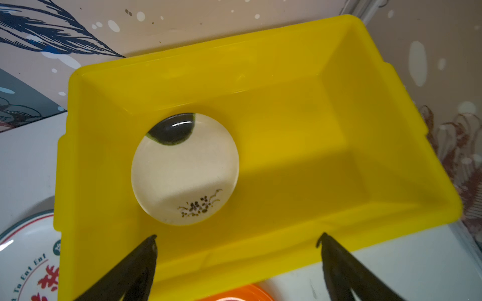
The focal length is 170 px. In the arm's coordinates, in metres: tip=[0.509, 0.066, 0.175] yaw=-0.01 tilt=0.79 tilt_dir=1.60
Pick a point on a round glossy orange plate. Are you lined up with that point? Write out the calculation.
Round glossy orange plate: pixel (250, 291)
Going straight down, the gripper lands at: (243, 223)
Gap right in the image ≈ 0.009 m
Gap up in the image ≈ -0.073 m
Image right, in the arm's axes = (cos(yaw), sin(yaw)) = (cos(-0.01), sin(-0.01)) = (1.000, -0.010)
Image up, in the arm's axes = (-sin(yaw), cos(yaw)) = (0.010, 1.000)
Move = gap right · image right + gap up · image up = 0.009 · (1.000, -0.010) + (-0.073) · (0.010, 1.000) = (0.008, -0.073) m
New position = tip + move = (0.509, 0.066) + (0.008, -0.073) = (0.517, -0.007) m
Distance to move = √(0.008² + (-0.073)²) = 0.073 m
Lined up (within 0.02 m)? 0.073 ≥ 0.02, so no
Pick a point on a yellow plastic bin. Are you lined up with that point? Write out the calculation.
Yellow plastic bin: pixel (342, 170)
Going straight down, the gripper lands at: (243, 223)
Gap right in the image ≈ 0.153 m
Gap up in the image ≈ 0.069 m
Image right, in the arm's axes = (cos(yaw), sin(yaw)) = (cos(-0.01), sin(-0.01)) = (1.000, -0.010)
Image up, in the arm's axes = (-sin(yaw), cos(yaw)) = (0.010, 1.000)
Move = gap right · image right + gap up · image up = 0.153 · (1.000, -0.010) + 0.069 · (0.010, 1.000) = (0.154, 0.067) m
New position = tip + move = (0.509, 0.066) + (0.154, 0.067) = (0.663, 0.133) m
Distance to move = √(0.154² + 0.067²) = 0.168 m
Lined up (within 0.02 m)? 0.168 ≥ 0.02, so no
